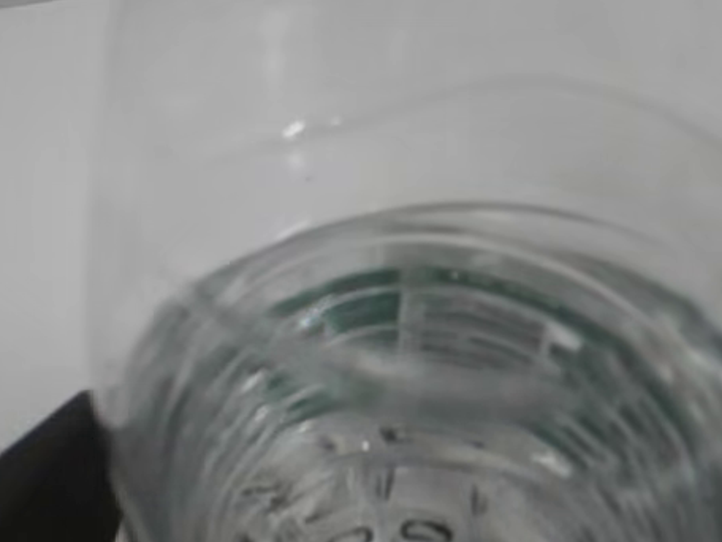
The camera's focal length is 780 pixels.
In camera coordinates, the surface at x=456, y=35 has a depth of 334 millimetres.
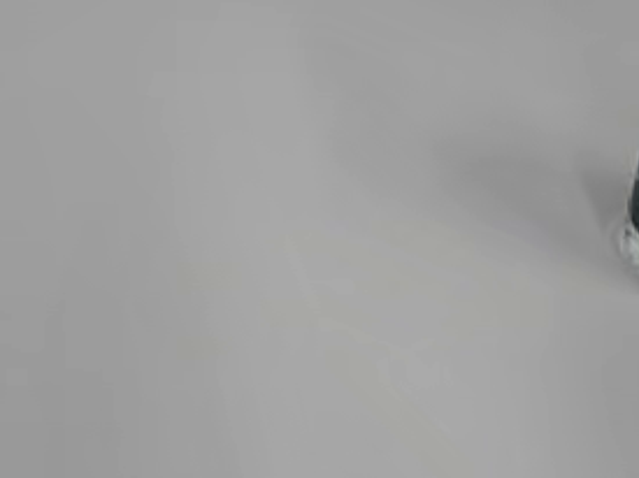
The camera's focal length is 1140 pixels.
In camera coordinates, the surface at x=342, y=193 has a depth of 524 millimetres.
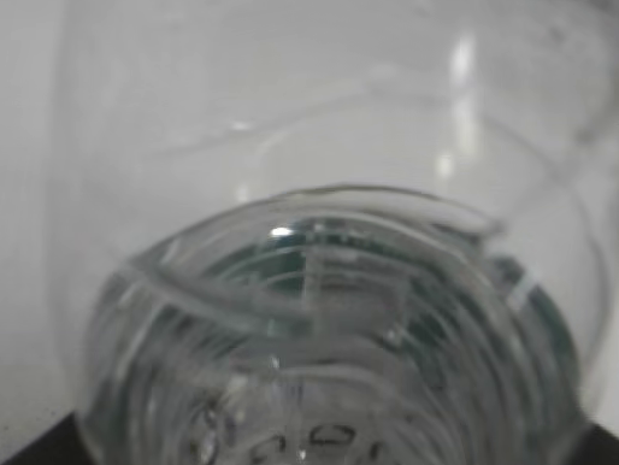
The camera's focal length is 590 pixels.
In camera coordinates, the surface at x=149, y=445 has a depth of 94 millimetres.
